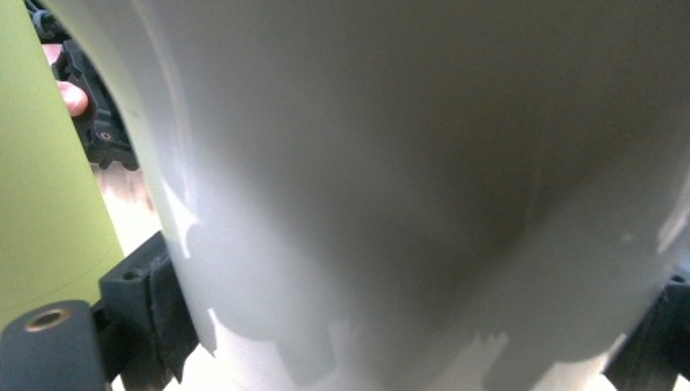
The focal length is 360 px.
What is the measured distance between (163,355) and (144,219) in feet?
0.632

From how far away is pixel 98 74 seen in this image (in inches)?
8.87

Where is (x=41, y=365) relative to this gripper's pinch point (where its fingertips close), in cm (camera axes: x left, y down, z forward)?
(5.4, 1.9, -6.0)

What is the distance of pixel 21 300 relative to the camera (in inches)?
5.49

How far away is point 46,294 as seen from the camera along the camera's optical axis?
5.67 inches

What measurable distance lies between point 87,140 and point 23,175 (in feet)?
0.329

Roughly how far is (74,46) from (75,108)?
0.041 m

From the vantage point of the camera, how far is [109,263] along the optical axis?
0.167 metres

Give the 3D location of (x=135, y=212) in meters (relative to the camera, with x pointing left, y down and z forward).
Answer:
(0.142, 0.012, 0.239)

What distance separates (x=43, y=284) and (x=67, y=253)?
0.014 meters

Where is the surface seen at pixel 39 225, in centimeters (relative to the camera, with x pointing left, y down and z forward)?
(11.8, 1.2, 13.6)

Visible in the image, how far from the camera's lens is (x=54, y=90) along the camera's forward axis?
0.137 meters

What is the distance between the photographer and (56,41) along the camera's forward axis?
227 mm

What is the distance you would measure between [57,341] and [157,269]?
1.7cm

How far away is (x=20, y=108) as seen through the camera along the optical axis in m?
0.123

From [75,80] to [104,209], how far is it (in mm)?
107

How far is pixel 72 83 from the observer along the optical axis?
220mm

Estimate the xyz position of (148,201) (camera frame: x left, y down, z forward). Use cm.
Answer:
(14.1, 0.4, 25.3)

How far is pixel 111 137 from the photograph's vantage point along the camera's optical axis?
21.5 cm
